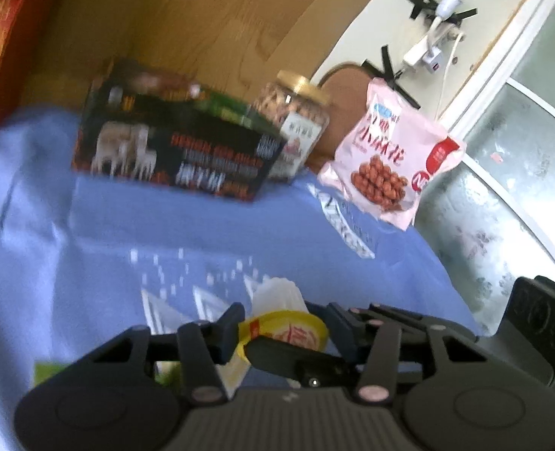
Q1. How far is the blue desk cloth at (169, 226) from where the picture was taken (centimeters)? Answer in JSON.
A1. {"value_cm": 21.7}

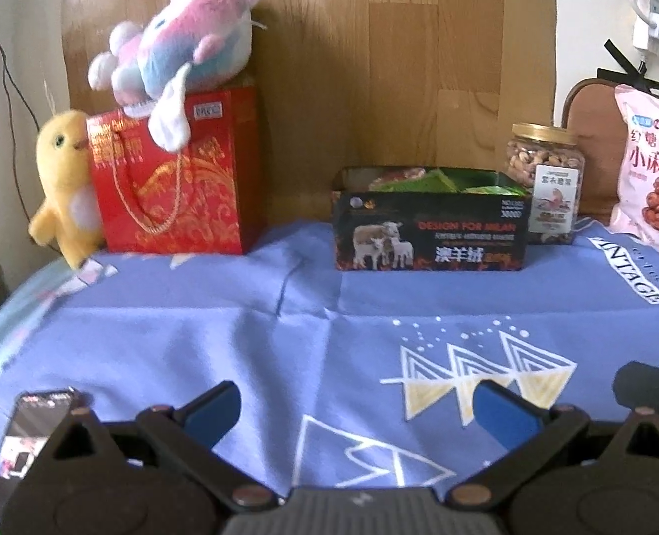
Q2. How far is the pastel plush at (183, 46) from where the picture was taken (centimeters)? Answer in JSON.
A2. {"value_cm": 31.4}

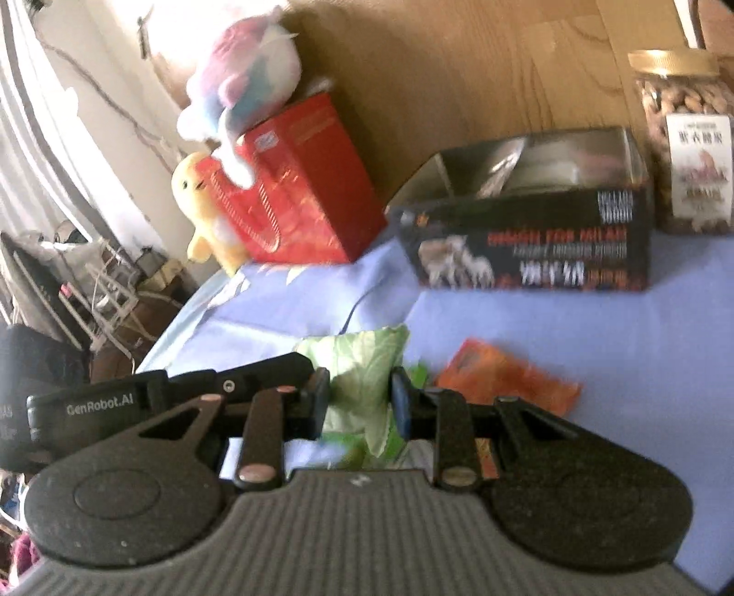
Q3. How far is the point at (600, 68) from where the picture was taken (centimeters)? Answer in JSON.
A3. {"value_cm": 21.2}

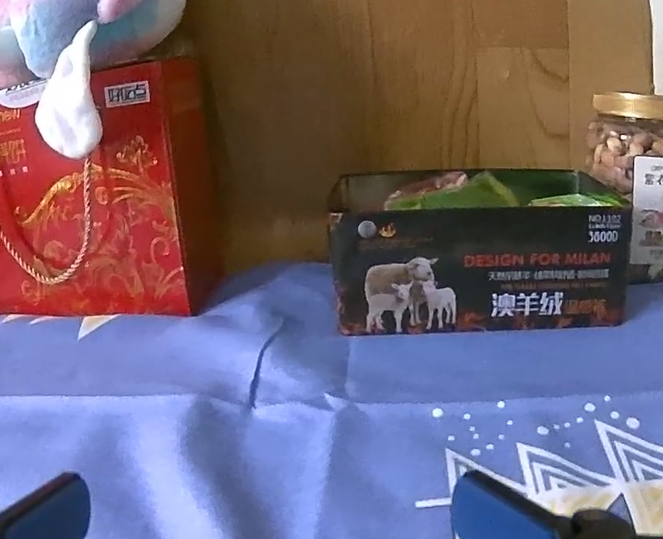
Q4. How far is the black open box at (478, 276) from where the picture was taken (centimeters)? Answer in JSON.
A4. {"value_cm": 36.7}

